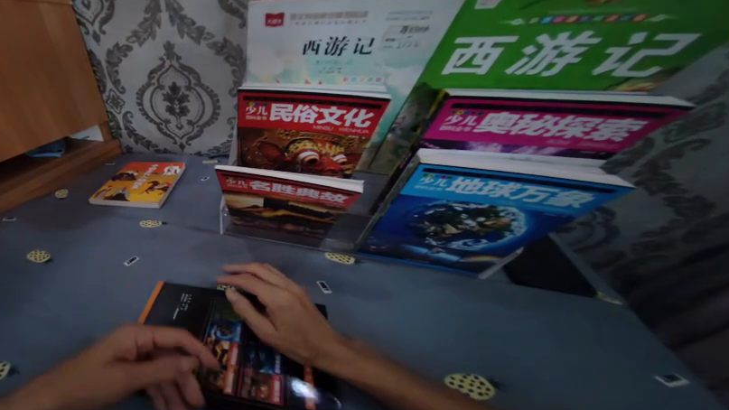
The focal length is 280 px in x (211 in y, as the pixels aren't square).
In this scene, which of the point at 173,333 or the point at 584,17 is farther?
the point at 584,17

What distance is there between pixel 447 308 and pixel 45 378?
417mm

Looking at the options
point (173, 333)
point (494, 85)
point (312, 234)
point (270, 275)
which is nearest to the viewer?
point (173, 333)

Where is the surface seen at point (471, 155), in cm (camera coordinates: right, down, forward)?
(9.0, -6.5, 37.4)

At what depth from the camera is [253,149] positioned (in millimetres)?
345

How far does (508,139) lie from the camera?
0.373 meters

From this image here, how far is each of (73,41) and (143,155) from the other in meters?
0.351

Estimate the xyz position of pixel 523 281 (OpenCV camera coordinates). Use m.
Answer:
(0.178, 0.132, 0.522)

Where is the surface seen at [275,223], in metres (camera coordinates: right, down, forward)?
(-0.119, 0.035, 0.421)

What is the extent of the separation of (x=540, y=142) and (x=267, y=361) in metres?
0.373

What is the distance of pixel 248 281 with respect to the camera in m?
0.272

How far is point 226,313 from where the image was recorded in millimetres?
296

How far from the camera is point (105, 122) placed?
0.538m

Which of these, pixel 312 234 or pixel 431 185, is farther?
pixel 312 234

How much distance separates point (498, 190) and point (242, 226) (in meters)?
0.295

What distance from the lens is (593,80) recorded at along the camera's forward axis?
37.5 centimetres

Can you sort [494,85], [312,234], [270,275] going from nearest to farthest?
[270,275] < [494,85] < [312,234]

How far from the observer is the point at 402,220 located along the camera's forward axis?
0.411 metres

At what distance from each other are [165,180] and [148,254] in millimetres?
253

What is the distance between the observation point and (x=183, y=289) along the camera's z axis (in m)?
0.301

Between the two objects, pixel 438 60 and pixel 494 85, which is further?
pixel 494 85

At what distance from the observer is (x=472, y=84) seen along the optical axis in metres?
0.360

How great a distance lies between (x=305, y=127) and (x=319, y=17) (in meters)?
0.124
